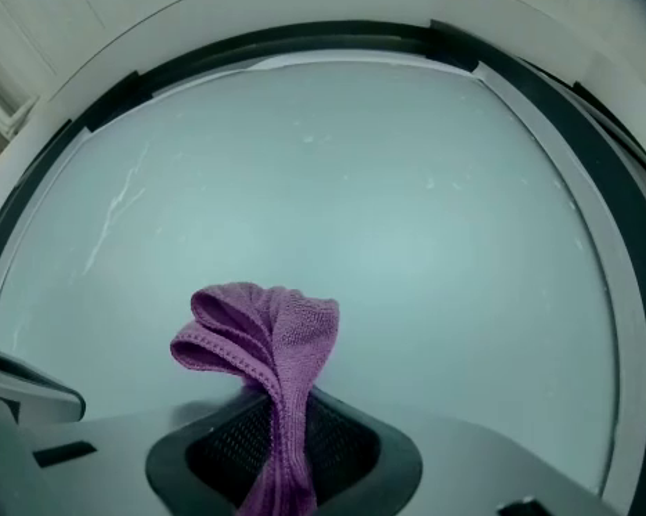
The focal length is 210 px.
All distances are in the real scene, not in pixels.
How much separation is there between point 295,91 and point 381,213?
363 mm

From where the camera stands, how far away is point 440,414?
5.29 inches

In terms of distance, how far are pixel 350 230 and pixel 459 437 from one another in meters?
0.214

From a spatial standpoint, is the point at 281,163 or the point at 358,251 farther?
the point at 281,163

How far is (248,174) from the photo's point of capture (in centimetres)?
26.5

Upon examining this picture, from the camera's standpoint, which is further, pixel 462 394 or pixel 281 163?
pixel 281 163

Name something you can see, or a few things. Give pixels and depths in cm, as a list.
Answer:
- cloth (262, 335): 9.2 cm

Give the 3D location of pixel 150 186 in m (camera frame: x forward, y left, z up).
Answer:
(0.281, 0.288, 0.134)

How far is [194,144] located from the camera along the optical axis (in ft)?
1.059

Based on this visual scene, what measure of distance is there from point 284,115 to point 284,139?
81mm

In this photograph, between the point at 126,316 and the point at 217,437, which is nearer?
the point at 217,437

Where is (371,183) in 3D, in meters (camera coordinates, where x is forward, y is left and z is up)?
(0.247, -0.058, 0.089)

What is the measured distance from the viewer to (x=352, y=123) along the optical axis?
1.022 ft

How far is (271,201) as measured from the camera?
239 mm

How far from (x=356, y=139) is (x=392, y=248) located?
0.603ft

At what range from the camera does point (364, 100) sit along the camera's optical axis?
1.160 ft

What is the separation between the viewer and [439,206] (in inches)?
9.02

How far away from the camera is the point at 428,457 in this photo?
118 millimetres
